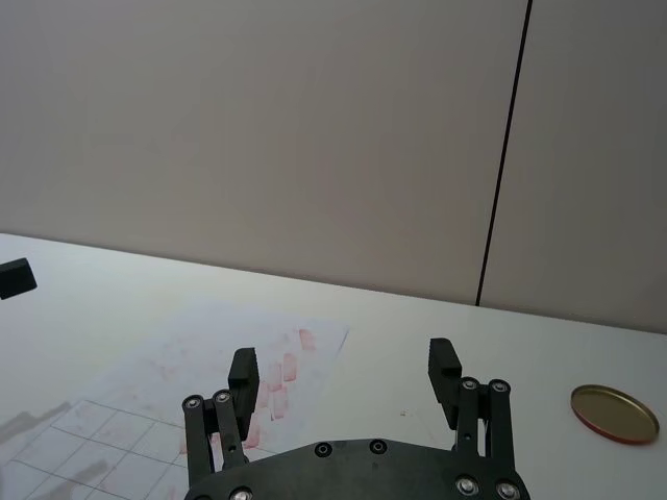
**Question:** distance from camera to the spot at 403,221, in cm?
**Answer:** 51.3 cm

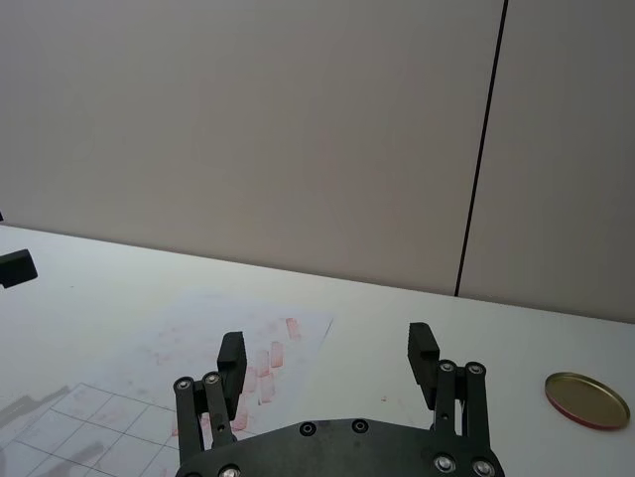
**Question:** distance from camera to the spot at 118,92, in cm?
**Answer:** 55.1 cm

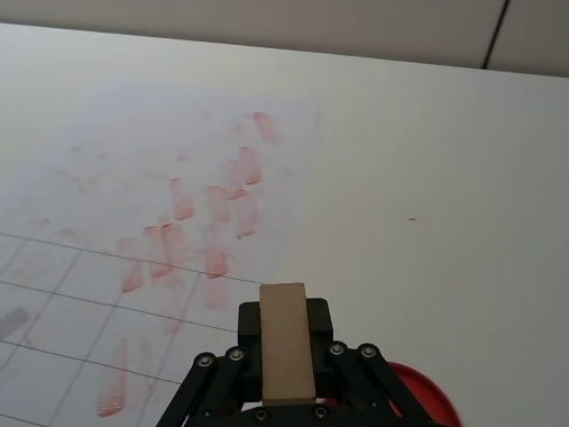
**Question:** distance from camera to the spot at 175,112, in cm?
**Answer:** 37.2 cm

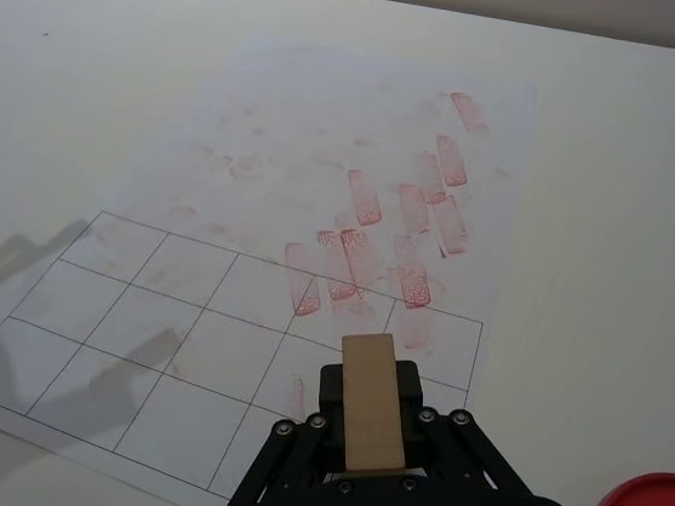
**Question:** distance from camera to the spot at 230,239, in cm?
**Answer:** 24.2 cm

